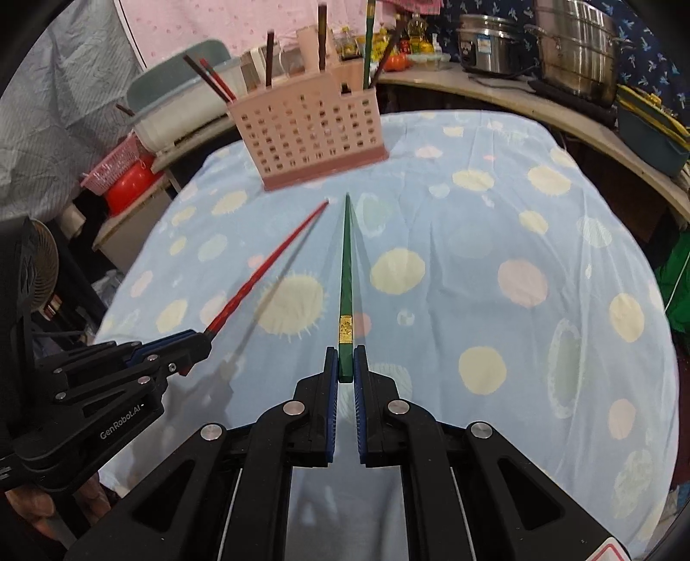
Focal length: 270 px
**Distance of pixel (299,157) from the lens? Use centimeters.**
32.4

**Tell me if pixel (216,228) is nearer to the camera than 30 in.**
Yes

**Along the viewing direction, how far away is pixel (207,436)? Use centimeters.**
6.1

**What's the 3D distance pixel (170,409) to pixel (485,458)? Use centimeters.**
23.4

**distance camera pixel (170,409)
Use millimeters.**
178

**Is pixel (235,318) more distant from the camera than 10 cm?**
Yes

